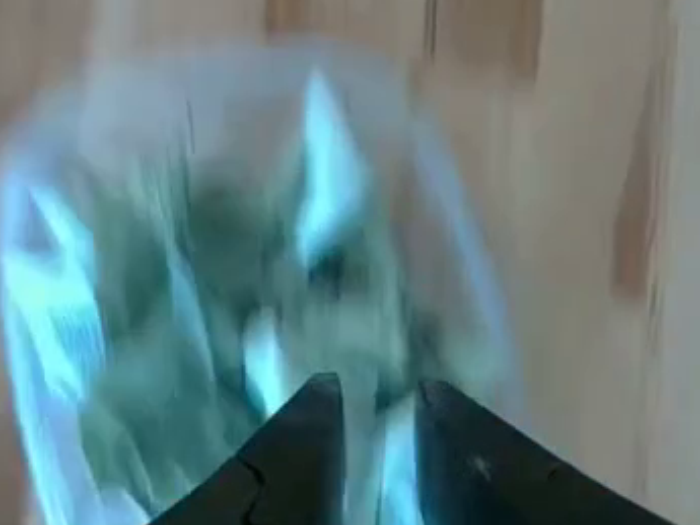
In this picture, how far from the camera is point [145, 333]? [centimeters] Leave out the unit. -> 15.6
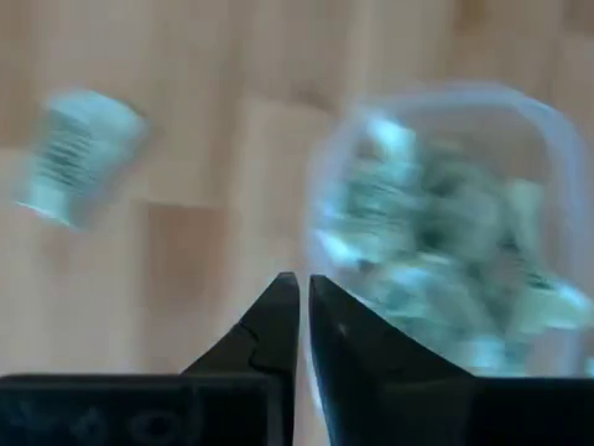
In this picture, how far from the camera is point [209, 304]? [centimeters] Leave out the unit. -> 18.8
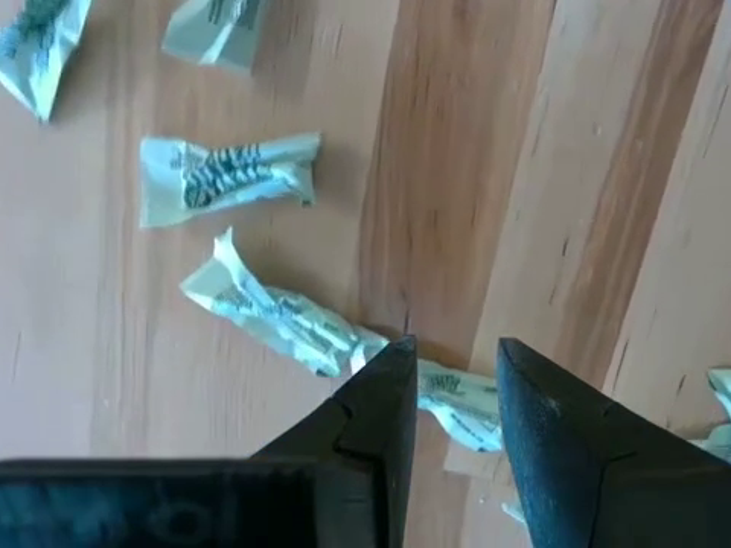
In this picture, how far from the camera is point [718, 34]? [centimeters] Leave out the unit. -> 12.6
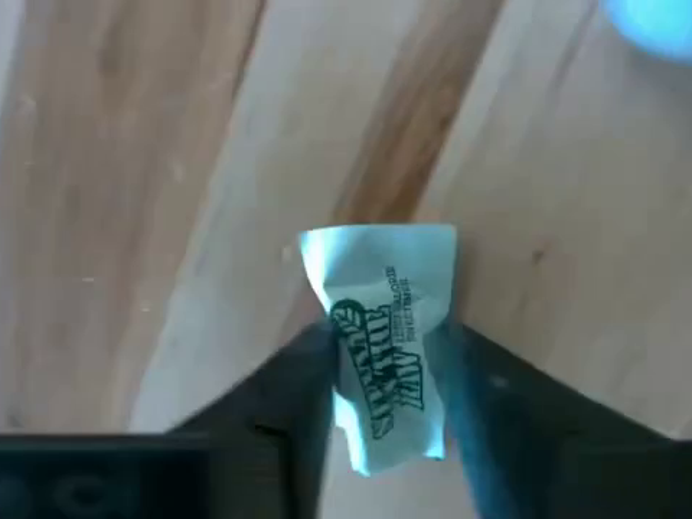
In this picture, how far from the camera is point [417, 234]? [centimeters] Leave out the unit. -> 8.9
